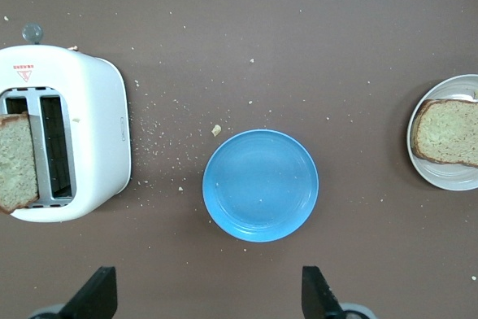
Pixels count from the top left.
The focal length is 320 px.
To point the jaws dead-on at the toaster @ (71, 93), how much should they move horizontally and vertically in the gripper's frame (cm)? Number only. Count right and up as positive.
-18.0, 11.6
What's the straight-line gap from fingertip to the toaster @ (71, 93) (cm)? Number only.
30.7
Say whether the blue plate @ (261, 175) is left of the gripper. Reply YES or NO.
NO
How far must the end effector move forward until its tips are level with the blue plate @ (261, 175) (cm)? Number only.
38.9
